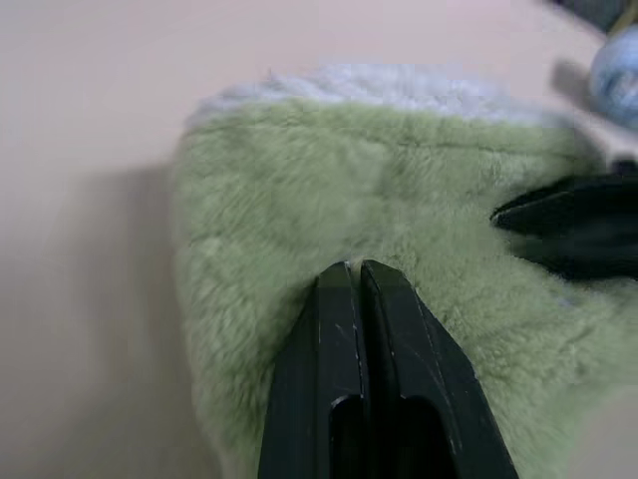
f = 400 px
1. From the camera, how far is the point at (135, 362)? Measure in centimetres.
8.5 cm
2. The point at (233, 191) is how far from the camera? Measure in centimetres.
8.6 cm
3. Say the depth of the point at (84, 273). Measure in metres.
0.098 m
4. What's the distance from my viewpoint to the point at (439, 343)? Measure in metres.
0.066 m
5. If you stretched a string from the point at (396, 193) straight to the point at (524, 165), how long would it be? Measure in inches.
1.7 in
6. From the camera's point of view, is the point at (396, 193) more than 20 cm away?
nope
